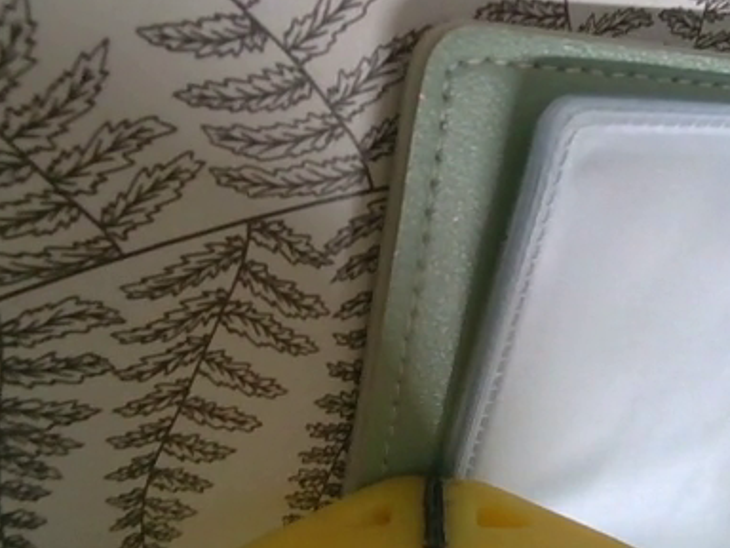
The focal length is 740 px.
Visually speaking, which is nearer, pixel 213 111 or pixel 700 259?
pixel 213 111

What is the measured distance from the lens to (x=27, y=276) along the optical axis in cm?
6.6

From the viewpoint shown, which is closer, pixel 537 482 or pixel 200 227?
pixel 200 227

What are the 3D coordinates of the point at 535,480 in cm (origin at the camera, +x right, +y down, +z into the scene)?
(2.2, 2.7, 9.6)

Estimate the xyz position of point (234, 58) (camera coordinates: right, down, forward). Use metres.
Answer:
(-0.011, -0.019, 0.065)

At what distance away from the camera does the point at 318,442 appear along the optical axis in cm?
8.9

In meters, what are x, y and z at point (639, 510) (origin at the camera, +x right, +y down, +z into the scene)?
(0.041, 0.035, 0.108)

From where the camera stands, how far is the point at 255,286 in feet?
0.25

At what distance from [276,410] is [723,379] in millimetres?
64

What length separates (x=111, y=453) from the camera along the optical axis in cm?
7.8

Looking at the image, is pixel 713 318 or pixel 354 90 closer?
pixel 354 90

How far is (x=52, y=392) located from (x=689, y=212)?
0.07 m

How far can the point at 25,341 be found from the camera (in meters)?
0.07

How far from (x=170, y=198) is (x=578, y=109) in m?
0.04

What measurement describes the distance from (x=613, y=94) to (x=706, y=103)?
11 millimetres

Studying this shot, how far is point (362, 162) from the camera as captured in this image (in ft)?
0.24

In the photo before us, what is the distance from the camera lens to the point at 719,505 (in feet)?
0.39

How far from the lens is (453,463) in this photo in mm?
91

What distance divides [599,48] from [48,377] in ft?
0.21

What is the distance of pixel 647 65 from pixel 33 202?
0.206 ft

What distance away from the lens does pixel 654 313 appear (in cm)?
9.0
